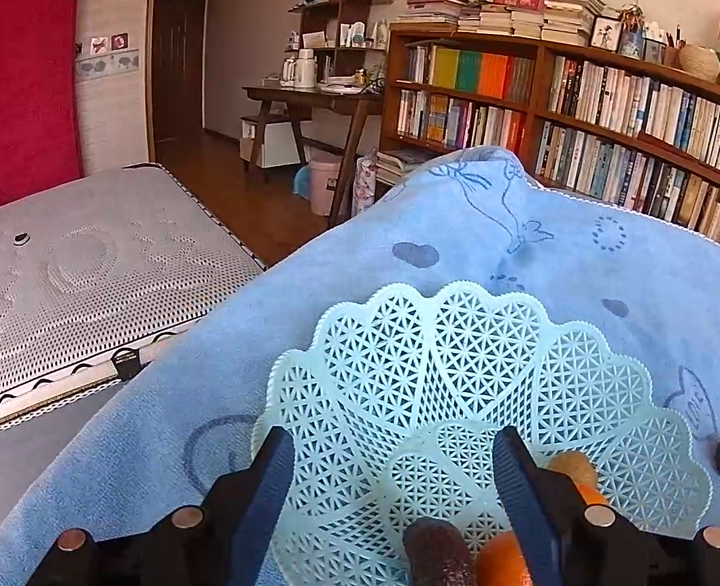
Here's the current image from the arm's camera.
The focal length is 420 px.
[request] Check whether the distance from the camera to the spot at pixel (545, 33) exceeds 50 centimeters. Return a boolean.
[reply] True
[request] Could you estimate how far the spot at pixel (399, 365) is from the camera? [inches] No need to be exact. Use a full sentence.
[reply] Relative to the camera, the spot at pixel (399, 365) sits at a depth of 9 inches.
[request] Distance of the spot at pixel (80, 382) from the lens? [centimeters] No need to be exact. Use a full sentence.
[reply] The camera sees the spot at pixel (80, 382) at a depth of 74 centimeters.
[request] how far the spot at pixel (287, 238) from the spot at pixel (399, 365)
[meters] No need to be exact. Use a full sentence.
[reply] The real-world distance between the spot at pixel (287, 238) and the spot at pixel (399, 365) is approximately 2.04 meters.
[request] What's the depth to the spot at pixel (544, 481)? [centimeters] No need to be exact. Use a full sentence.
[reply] The range from the camera to the spot at pixel (544, 481) is 8 centimeters.
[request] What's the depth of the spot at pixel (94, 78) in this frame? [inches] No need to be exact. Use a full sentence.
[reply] The estimated depth of the spot at pixel (94, 78) from the camera is 97 inches.
